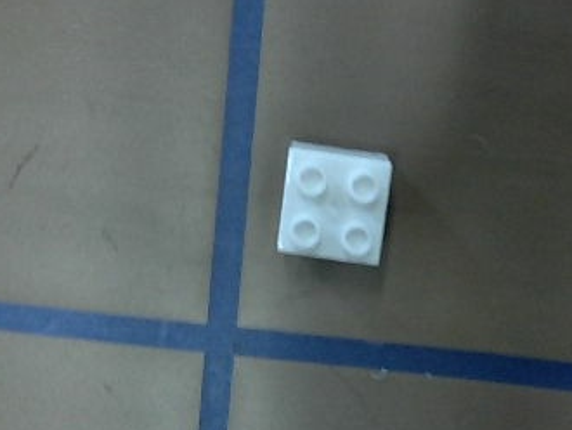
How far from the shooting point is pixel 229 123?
25.1 cm

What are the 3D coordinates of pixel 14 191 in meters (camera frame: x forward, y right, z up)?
(0.261, -0.086, 0.008)

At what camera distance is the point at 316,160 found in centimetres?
24.9

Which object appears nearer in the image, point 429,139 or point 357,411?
point 429,139

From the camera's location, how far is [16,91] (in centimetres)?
25.5

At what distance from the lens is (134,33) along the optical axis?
0.248 m

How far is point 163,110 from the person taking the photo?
252 millimetres

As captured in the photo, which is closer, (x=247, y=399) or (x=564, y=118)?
(x=564, y=118)

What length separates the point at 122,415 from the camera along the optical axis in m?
0.274

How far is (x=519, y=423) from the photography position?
10.40 inches

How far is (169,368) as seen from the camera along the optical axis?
27.0 centimetres

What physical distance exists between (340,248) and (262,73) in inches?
2.34

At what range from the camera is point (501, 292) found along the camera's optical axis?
0.835ft

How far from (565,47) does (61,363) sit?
0.626 feet

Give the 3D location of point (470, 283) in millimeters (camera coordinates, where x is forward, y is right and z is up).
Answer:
(255, 59, -22)

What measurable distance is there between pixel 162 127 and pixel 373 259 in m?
0.078

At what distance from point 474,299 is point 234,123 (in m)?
0.095

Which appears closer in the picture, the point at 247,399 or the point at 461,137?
the point at 461,137

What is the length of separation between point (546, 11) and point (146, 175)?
0.134m

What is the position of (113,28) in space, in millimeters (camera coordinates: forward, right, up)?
(248, -53, 57)

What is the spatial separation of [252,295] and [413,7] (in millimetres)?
104
